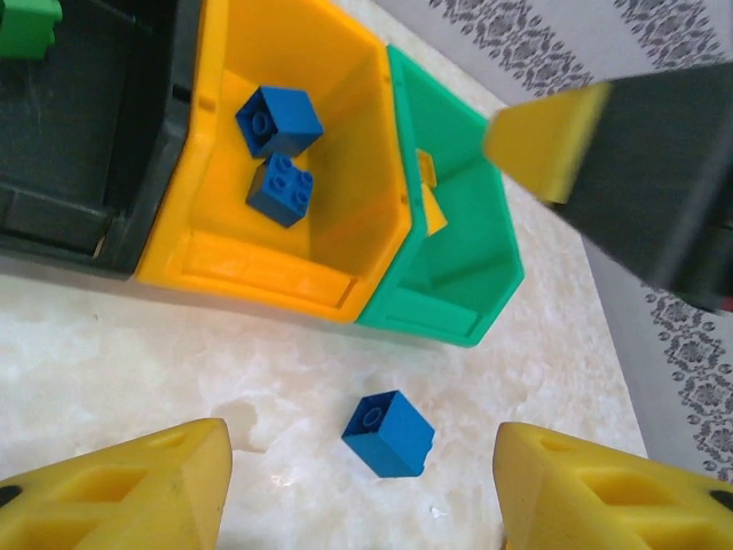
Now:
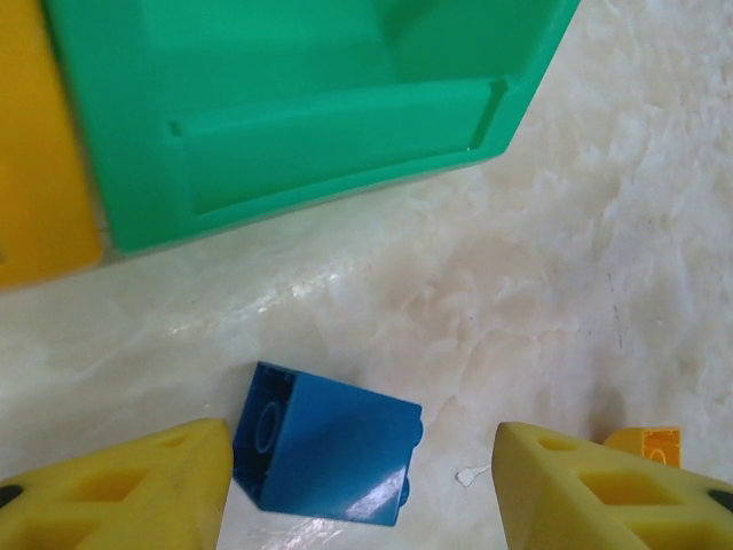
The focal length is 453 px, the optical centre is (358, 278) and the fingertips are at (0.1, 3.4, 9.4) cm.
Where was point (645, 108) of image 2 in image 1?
[542, 363]
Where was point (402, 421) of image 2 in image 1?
[427, 432]
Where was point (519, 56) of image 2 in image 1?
[488, 307]
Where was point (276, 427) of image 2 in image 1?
[379, 417]
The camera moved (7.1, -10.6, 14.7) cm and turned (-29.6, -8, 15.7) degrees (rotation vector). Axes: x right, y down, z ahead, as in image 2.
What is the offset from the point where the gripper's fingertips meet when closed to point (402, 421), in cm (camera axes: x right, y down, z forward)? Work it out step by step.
In image 1: (427, 432)
Lens distortion: small
Corrected for the turn = (427, 432) rotated by (29.6, 8, -15.7) degrees = (499, 161)
Parallax in y = 161 - 421 = -260 px
Pixels from centre = 161 - 278 = -117 px
Depth = (focal length × move down - pixels from centre × move ahead) / parallax = (453 × (-10.6) - (-117) × 14.7) / (-260) = (-4801.8 - (-1719.9)) / (-260) = -3081.9 / (-260) = 11.9 cm
Right of the camera = (x - centre x) × depth / focal length = (402 - 358) × 11.9 / 453 = 1.2 cm
Down from the camera = (y - centre y) × depth / focal length = (421 - 278) × 11.9 / 453 = 3.8 cm
From the fingertips = (right, down, depth) - fingertips = (1.2, 3.8, 11.9) - (0.1, 3.4, 9.4) = (1.1, 0.4, 2.5) cm
Between the fingers? no
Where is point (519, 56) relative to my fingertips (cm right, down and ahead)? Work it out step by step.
In image 1: (488, 307)
Lens distortion: small
Corrected for the turn = (488, 307) rotated by (29.6, 8, -15.7) degrees = (551, -2)
Parallax in y = -2 - 56 = -58 px
Pixels from centre = -2 - 278 = -280 px
Depth = (focal length × move down - pixels from centre × move ahead) / parallax = (453 × (-10.6) - (-280) × 14.7) / (-58) = (-4801.8 - (-4116)) / (-58) = -685.8 / (-58) = 11.8 cm
Right of the camera = (x - centre x) × depth / focal length = (519 - 358) × 11.8 / 453 = 4.2 cm
Down from the camera = (y - centre y) × depth / focal length = (56 - 278) × 11.8 / 453 = -5.8 cm
From the fingertips = (right, down, depth) - fingertips = (4.2, -5.8, 11.8) - (0.1, 3.4, 9.4) = (4.1, -9.2, 2.4) cm
Between the fingers? no
